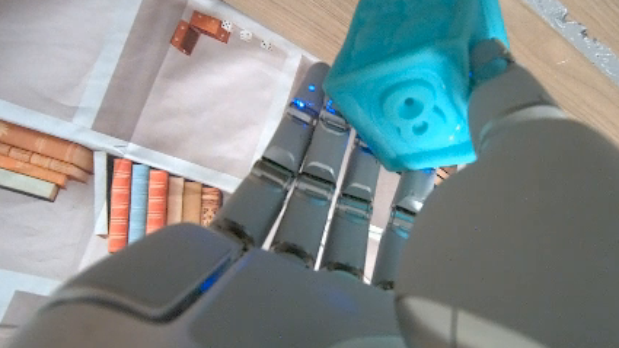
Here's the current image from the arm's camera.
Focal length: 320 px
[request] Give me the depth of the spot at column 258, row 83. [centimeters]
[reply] I'd estimate 45.2 centimeters.
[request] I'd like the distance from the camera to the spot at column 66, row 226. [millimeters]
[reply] Depth: 395 millimeters.
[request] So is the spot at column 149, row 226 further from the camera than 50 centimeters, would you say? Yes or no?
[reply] no
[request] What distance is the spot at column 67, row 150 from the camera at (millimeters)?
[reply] 403 millimeters.
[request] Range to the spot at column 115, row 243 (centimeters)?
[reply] I'd say 40.1 centimeters.
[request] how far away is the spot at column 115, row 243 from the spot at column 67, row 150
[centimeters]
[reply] They're about 10.7 centimeters apart.
